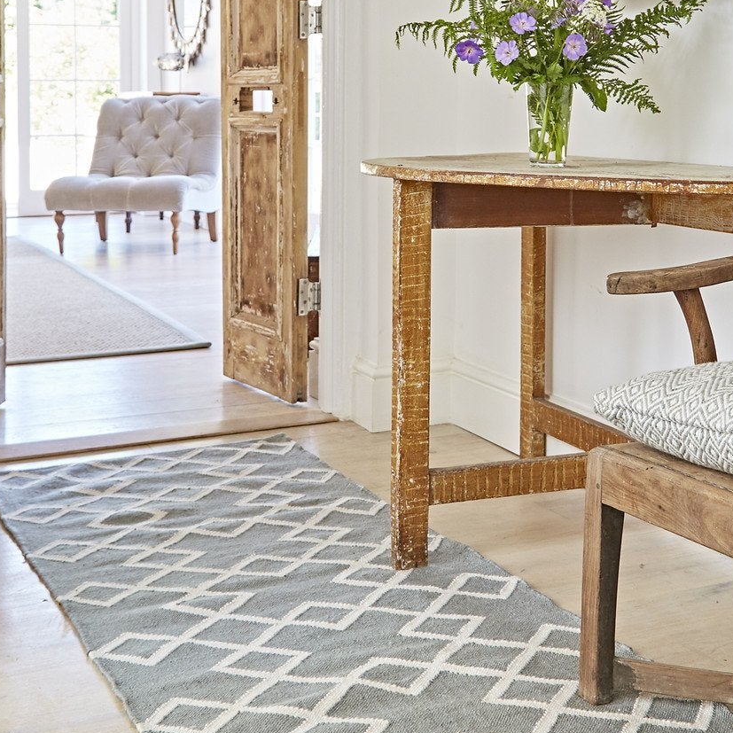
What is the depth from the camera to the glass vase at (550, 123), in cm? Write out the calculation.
Opposite edges: (550, 83), (550, 164)
Physical size parallel to the image plane ≈ 16.3 cm
Size in pixels = 164 - 83 = 81 px
Focal length ≈ 1480 px
Depth = focal length · physical size / size in pixels = 1480 · 16.3 / 81 = 297.8 cm
